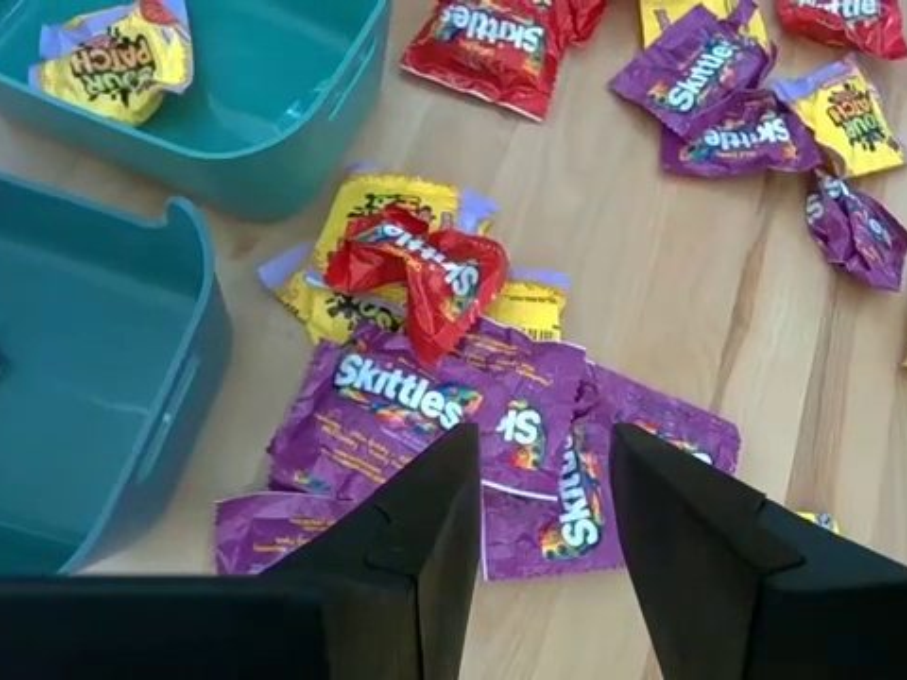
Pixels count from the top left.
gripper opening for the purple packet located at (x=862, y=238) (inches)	2.4
